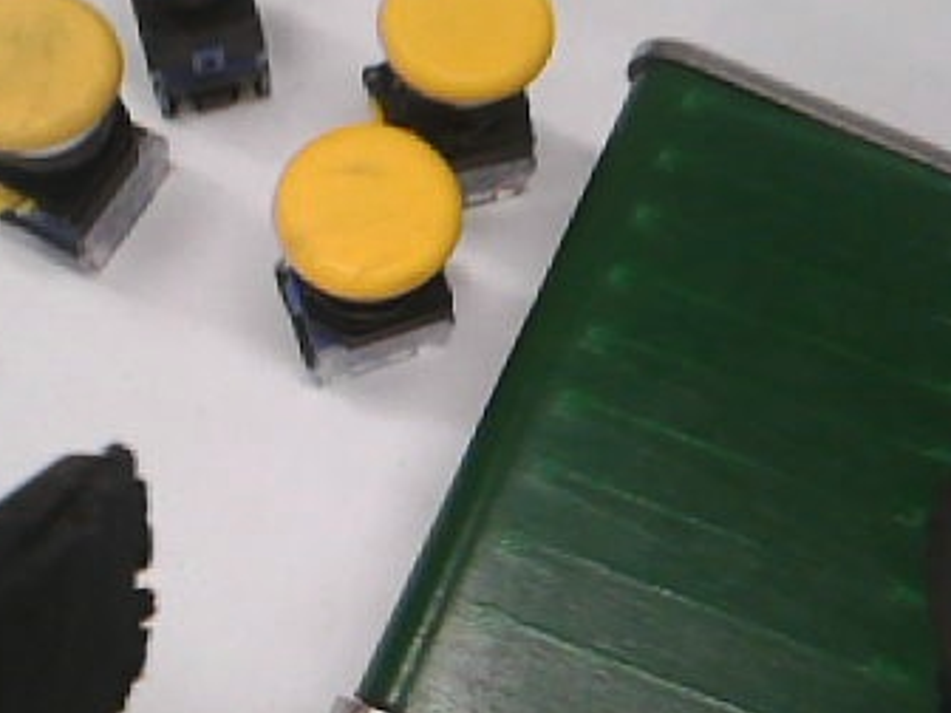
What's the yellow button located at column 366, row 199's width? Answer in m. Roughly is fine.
Approx. 0.04 meters
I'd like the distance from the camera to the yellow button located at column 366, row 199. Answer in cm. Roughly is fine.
Approx. 28 centimeters
